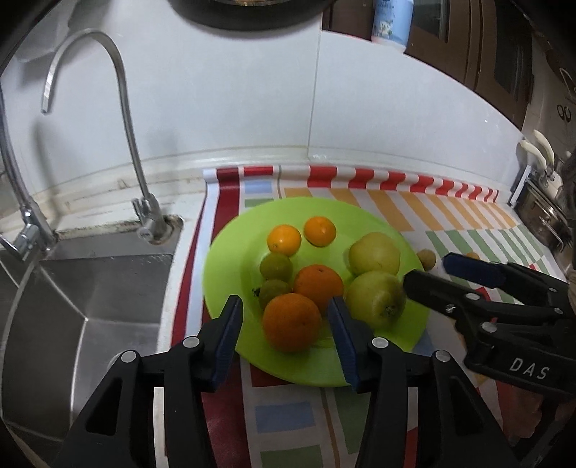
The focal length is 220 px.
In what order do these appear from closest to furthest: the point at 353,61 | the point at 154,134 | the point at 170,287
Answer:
the point at 170,287 → the point at 353,61 → the point at 154,134

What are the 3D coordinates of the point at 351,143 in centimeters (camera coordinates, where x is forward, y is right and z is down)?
(31.8, 10.7, -16.3)

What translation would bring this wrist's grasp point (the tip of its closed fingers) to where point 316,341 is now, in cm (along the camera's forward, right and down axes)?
(2.8, 2.5, 4.0)

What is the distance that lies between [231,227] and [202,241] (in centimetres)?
4.3

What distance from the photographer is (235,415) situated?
120mm

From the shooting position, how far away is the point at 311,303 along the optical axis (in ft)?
0.48

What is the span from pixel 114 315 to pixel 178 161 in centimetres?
23.5

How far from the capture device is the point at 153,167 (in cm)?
28.6

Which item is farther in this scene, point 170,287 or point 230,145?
point 230,145

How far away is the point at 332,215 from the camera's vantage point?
26.9 cm

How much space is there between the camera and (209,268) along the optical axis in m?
0.19

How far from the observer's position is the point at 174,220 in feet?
0.92

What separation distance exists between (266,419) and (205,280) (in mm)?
125

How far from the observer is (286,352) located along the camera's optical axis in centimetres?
14.6

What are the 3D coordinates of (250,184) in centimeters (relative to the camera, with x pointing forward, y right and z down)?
(32.4, -5.3, -9.1)

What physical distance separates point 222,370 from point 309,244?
0.18m

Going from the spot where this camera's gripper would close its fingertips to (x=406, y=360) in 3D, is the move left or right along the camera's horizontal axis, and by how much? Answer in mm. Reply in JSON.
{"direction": "right", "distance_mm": 48}

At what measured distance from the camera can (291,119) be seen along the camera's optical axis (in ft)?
0.92

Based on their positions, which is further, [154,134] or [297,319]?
[154,134]

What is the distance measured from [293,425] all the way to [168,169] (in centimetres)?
35.3

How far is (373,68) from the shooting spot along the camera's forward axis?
0.23 metres

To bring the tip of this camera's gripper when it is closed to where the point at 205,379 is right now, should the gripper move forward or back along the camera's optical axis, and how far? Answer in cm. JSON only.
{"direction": "back", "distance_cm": 6.8}

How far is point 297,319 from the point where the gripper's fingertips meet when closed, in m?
0.02

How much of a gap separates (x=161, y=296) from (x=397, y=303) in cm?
22.4

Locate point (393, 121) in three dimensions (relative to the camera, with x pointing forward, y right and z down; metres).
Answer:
(0.291, 0.178, -0.203)

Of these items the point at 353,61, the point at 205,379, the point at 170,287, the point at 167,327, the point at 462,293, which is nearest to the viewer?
the point at 205,379

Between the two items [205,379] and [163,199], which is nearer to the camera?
[205,379]
